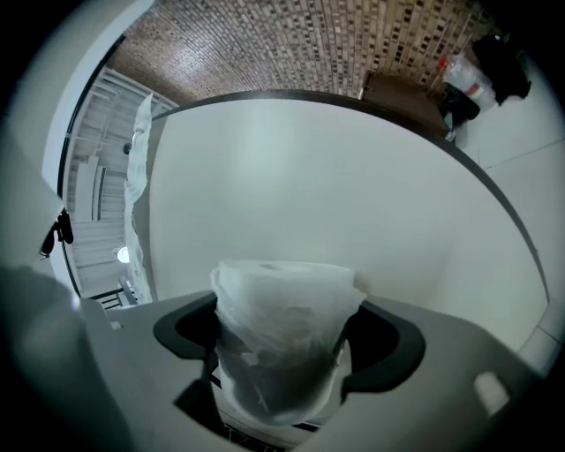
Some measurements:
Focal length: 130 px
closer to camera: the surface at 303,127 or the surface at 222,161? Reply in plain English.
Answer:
The surface at 303,127 is nearer the lens.
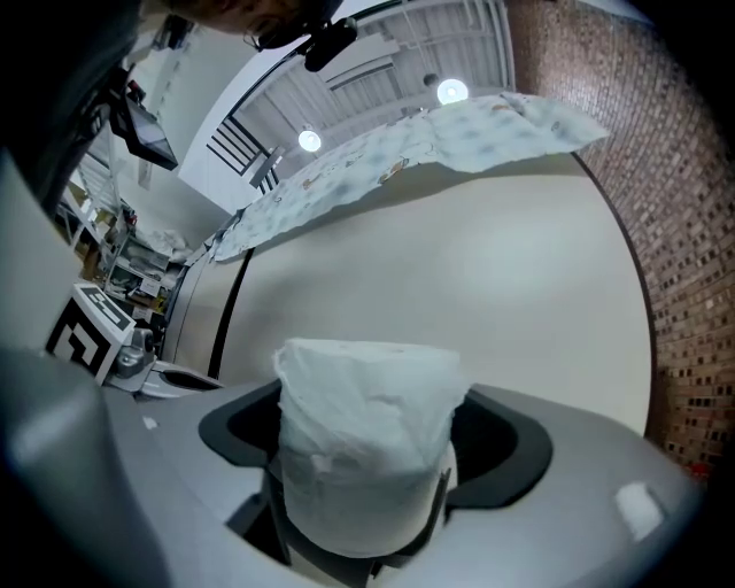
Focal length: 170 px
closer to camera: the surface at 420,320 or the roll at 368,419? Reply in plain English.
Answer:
The roll at 368,419 is nearer the lens.
